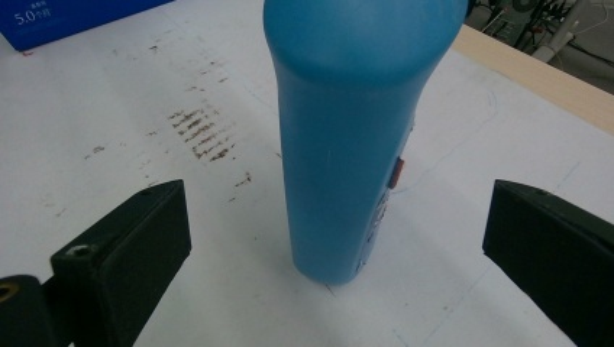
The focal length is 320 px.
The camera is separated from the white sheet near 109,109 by 0.288 m.
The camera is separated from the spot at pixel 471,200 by 0.228 m.
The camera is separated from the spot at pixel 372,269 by 0.200 m.
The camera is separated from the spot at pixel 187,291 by 0.193 m.
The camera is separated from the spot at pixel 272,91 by 0.298 m.
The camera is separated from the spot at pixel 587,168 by 0.243 m.
